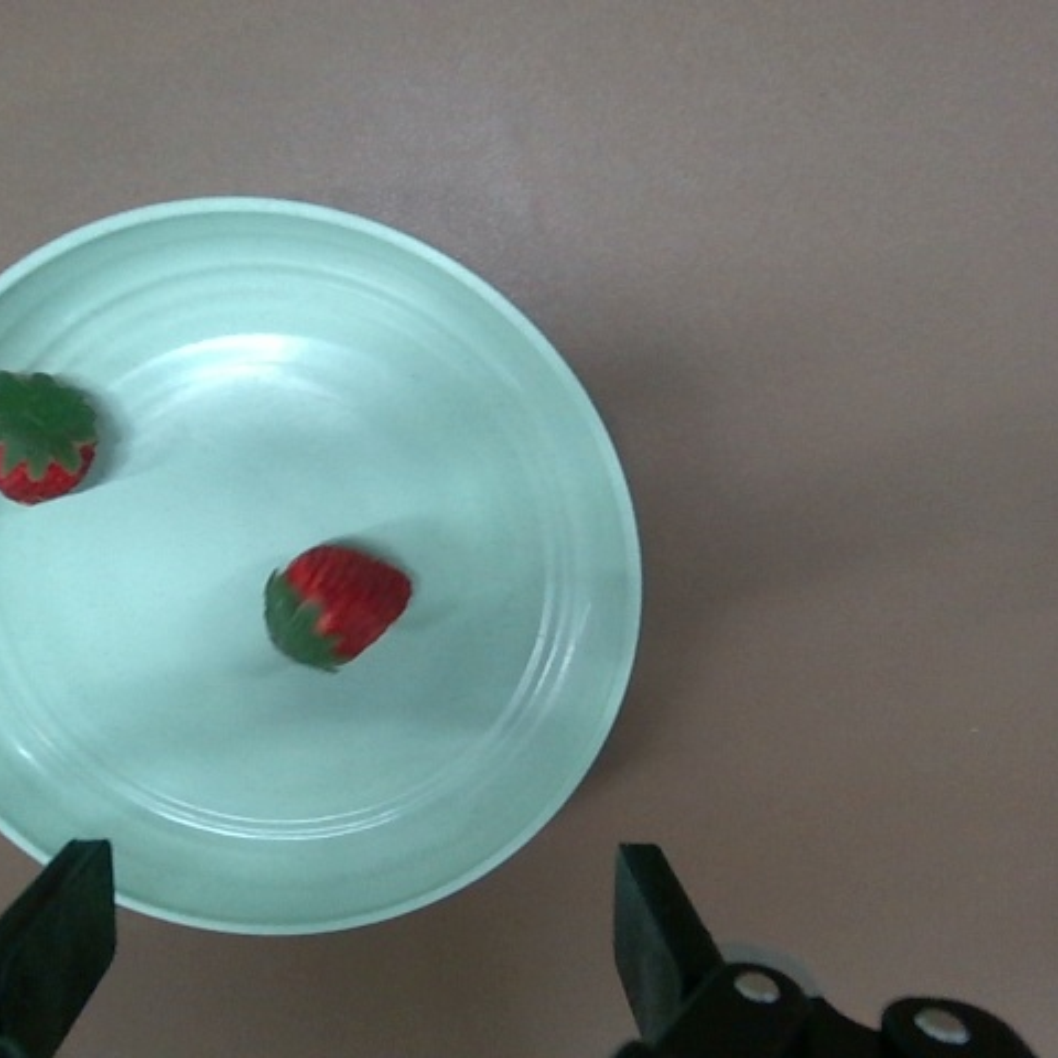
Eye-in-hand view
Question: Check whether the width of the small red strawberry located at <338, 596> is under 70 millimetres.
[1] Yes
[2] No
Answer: [1] Yes

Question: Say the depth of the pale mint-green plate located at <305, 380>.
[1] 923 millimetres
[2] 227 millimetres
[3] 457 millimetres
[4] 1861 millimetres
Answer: [2] 227 millimetres

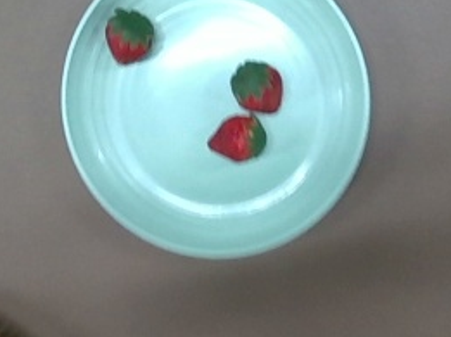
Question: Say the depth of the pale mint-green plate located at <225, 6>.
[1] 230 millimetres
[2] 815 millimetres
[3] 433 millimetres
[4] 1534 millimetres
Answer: [3] 433 millimetres

